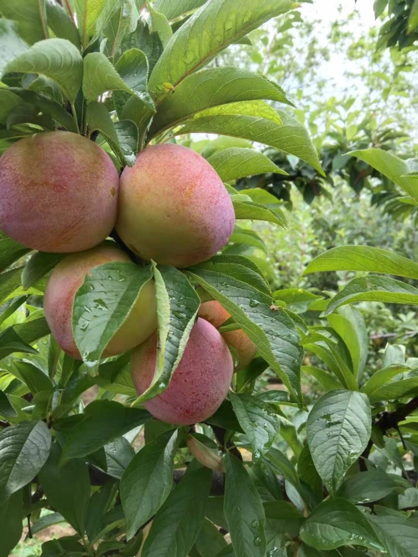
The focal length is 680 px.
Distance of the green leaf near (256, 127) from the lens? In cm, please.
33.3 centimetres
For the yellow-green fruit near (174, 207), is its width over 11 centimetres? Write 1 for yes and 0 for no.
0
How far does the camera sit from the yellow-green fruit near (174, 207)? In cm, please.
29.8 centimetres
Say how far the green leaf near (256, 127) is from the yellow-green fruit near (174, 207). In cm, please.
6.8 centimetres
